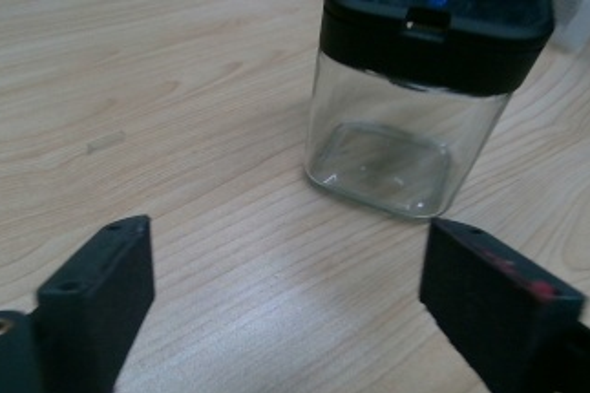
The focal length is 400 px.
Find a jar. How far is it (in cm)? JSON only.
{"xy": [426, 61], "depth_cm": 13.3}
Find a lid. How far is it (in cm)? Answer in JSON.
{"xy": [461, 46], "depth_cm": 12.7}
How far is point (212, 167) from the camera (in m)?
0.206
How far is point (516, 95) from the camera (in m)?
0.258
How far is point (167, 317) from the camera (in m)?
0.149
